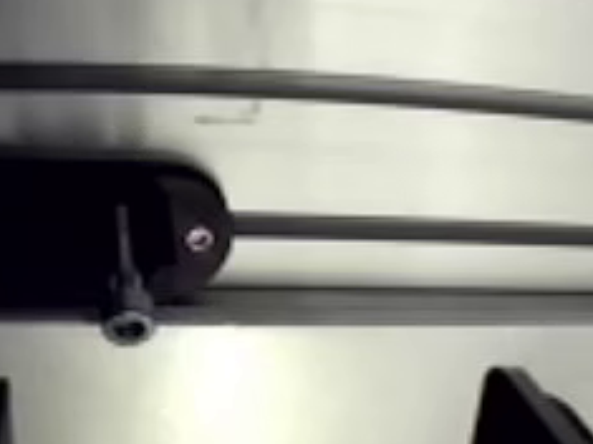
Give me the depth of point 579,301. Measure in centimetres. 37.1
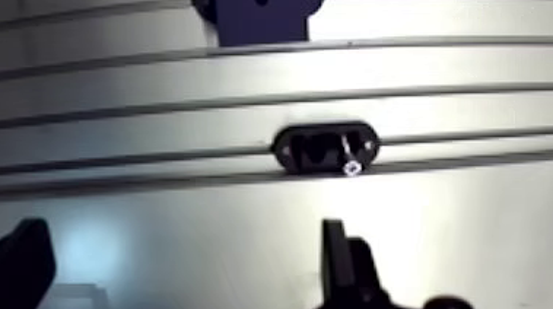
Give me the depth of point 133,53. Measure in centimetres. 51.4
